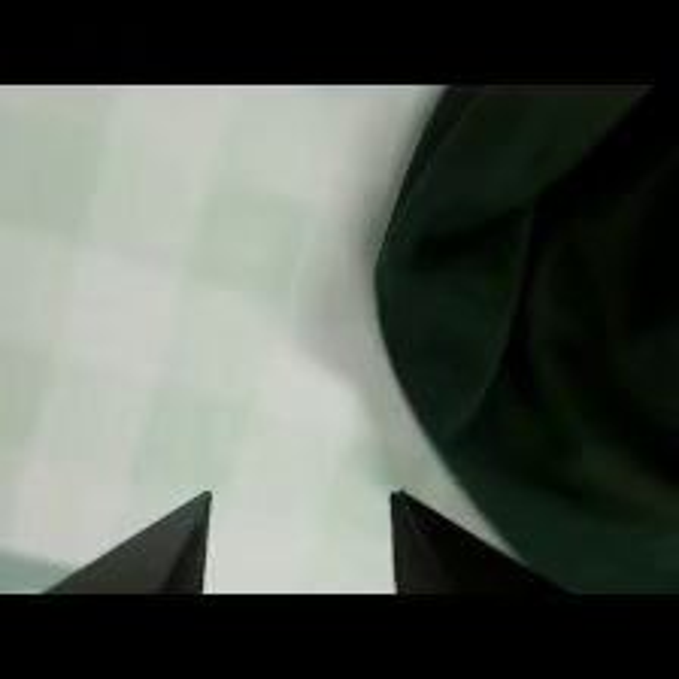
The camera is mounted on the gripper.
### What's the camera depth reading for pixel (189, 398)?
11.0 in

### Could you estimate how far pixel (80, 371) is from the camera?
10.7 in

### What's the distance to pixel (553, 150) from the camera position?
10.2 in

